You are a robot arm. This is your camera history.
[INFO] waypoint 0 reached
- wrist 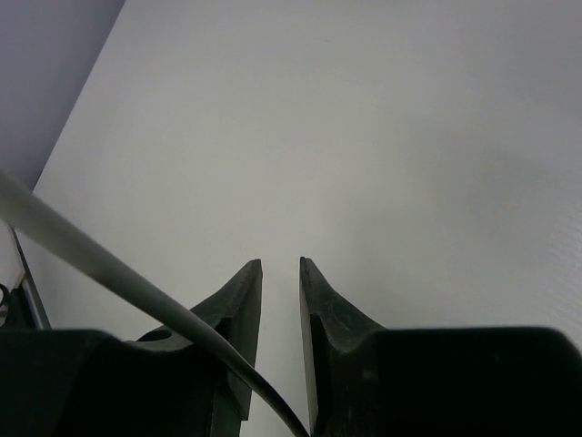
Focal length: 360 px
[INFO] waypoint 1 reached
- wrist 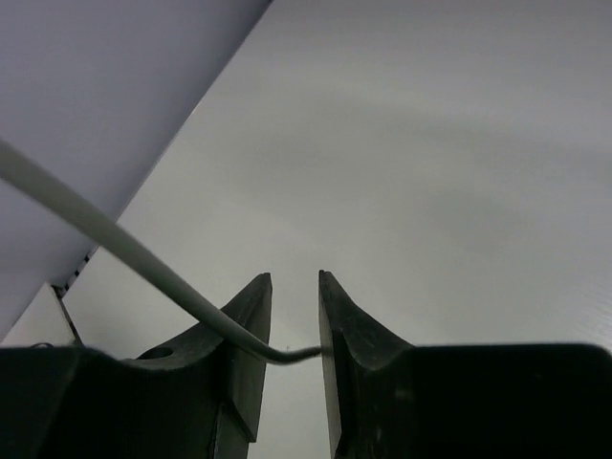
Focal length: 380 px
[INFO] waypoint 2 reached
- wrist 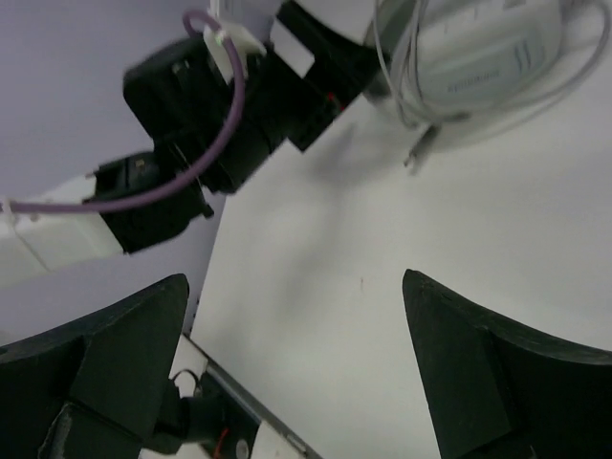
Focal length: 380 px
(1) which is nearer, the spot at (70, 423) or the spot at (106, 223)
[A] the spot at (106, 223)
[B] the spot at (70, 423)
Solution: B
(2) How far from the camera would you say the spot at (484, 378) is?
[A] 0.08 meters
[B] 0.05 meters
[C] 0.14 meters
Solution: A
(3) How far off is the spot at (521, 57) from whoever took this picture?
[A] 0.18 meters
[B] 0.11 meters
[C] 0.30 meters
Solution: C
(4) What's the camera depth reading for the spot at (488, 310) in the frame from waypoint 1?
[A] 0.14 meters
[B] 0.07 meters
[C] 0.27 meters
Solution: C
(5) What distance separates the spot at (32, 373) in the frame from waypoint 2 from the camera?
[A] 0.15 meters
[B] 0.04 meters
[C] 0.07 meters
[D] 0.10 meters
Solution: C
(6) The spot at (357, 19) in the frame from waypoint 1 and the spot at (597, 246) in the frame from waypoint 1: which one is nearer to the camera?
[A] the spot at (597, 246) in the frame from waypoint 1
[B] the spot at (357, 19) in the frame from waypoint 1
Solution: A
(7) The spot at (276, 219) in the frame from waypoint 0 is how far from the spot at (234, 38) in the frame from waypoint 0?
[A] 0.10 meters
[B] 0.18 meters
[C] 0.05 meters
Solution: B
